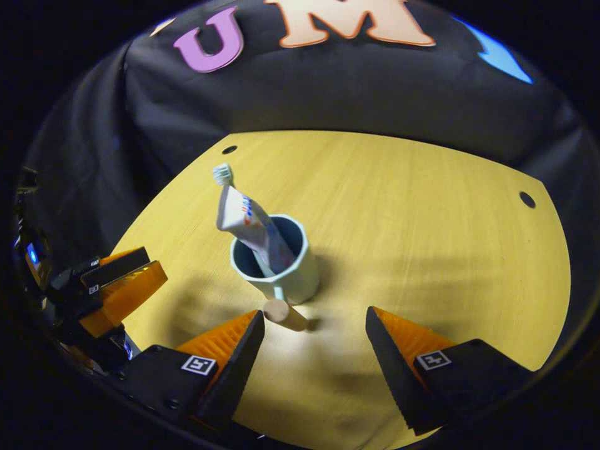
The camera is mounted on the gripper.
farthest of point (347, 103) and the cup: point (347, 103)
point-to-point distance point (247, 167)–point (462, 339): 54 centimeters
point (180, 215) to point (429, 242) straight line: 48 centimeters
